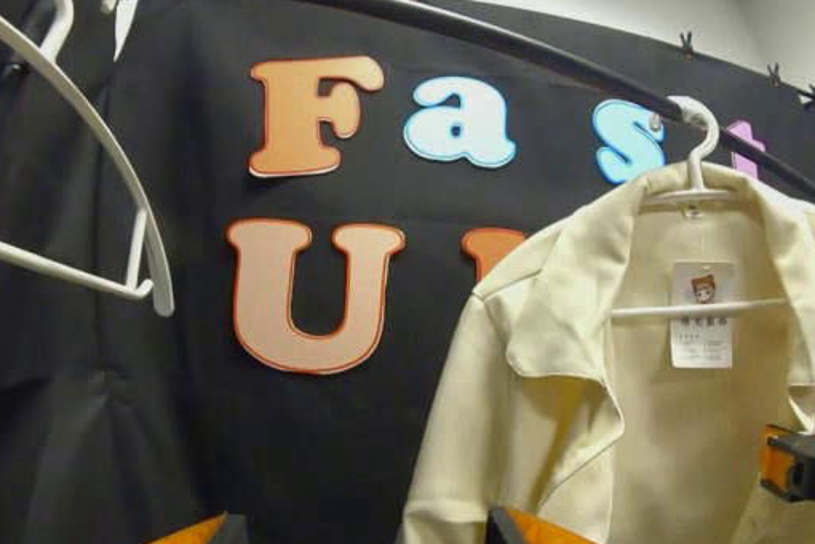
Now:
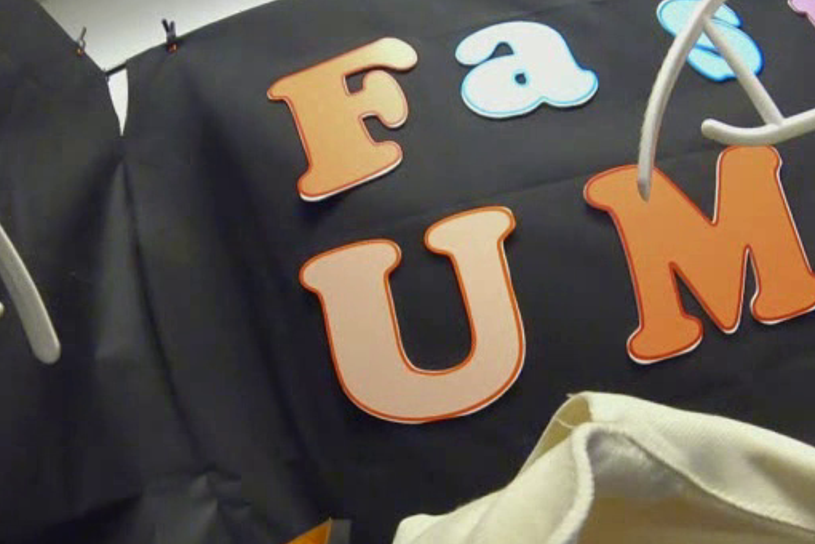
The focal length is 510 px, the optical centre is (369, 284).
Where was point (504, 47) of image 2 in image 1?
[455, 99]
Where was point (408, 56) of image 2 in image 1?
[376, 80]
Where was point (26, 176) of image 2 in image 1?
[34, 92]
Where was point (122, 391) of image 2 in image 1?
[57, 290]
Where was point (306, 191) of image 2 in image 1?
[254, 166]
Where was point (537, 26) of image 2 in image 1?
[490, 90]
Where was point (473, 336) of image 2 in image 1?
[345, 318]
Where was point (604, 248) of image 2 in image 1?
[461, 284]
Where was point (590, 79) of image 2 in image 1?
[509, 149]
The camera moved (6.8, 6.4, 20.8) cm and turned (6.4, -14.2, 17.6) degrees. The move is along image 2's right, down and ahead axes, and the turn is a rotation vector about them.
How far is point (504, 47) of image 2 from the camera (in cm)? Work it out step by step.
Same point in image 1: (455, 99)
Lens distortion: too large to triangulate
Estimated depth ≈ 79.4 cm
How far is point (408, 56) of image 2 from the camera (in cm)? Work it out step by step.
Same point in image 1: (376, 80)
Lens distortion: too large to triangulate
Estimated depth ≈ 83.1 cm
